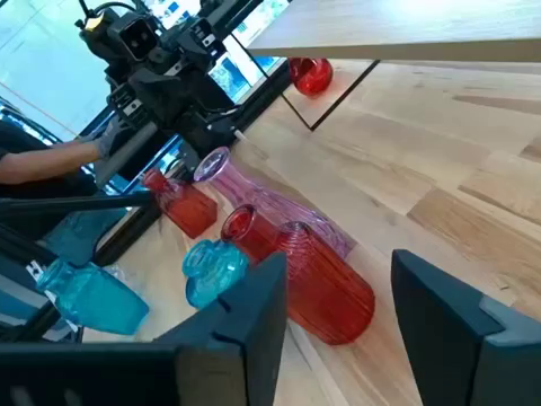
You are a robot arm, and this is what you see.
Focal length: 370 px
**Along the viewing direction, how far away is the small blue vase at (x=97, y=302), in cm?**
45.3 cm

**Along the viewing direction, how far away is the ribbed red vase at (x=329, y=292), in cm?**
25.1 cm

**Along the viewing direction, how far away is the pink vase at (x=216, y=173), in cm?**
26.5 cm

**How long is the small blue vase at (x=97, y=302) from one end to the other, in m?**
0.135 m

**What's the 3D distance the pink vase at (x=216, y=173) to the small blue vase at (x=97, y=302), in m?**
0.309 m

